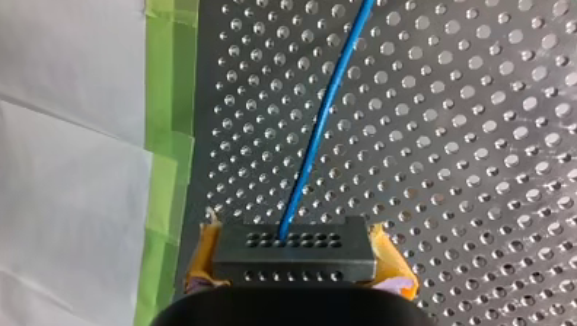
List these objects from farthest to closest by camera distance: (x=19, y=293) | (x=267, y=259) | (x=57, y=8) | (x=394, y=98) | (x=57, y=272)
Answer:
(x=19, y=293)
(x=57, y=272)
(x=57, y=8)
(x=394, y=98)
(x=267, y=259)

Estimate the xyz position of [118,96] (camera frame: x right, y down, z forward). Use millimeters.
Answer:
(-157, -61, 410)

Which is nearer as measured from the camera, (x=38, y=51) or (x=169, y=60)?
(x=169, y=60)

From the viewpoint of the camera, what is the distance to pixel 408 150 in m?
0.33

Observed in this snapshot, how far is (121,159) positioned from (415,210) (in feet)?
0.91

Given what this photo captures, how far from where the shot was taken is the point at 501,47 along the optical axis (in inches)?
11.48

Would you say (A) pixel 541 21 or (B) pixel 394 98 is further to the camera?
(B) pixel 394 98

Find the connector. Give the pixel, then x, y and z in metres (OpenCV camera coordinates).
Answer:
(295,246), at (0.002, 0.024, 0.124)

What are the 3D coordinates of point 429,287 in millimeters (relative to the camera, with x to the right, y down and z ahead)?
(113, 100, 350)

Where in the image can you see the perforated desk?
(488, 137)

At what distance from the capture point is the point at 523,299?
32.8 centimetres

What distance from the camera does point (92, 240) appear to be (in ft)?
1.57

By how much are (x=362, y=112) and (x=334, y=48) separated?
0.05m

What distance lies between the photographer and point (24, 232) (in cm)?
52.8

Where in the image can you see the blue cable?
(324,114)

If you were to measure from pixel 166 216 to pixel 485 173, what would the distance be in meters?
0.28

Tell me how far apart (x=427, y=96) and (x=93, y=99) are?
304mm

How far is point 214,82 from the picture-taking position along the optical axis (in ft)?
1.21

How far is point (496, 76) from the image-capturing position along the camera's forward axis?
0.30 m

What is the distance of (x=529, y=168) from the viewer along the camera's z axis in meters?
0.30
